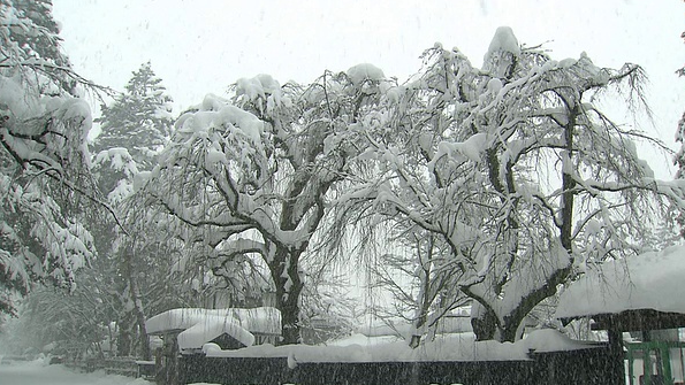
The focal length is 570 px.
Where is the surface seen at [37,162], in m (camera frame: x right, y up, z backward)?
(-3.86, 0.38, -7.23)

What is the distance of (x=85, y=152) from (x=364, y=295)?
6.31 metres

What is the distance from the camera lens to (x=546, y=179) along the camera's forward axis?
10639 millimetres

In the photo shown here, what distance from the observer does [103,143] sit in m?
28.2

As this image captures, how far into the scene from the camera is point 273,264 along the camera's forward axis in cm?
1362

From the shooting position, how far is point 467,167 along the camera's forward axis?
413 inches

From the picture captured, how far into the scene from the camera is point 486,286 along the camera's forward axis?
10.5 meters

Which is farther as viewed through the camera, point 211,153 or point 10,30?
point 211,153

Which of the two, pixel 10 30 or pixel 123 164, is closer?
pixel 10 30

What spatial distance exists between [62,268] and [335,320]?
20142 millimetres

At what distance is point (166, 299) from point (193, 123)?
508 inches

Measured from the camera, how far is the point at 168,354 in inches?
893

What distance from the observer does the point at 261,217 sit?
12.9 meters

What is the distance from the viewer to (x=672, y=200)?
9.16 m

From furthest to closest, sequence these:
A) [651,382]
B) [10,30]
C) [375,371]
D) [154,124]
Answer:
[154,124]
[375,371]
[651,382]
[10,30]

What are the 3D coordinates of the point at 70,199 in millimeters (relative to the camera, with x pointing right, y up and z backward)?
(-3720, -95, -7816)

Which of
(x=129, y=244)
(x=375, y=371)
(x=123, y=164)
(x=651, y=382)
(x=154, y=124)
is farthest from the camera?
(x=154, y=124)

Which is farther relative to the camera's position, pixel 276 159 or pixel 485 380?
pixel 276 159

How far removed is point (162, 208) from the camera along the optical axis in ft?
40.6

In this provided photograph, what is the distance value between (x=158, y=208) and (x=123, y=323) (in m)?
19.3

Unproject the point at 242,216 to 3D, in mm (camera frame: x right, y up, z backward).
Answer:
(-2199, -531, -12474)

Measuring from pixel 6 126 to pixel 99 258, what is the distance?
18.7 meters

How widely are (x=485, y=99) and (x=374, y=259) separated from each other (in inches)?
137
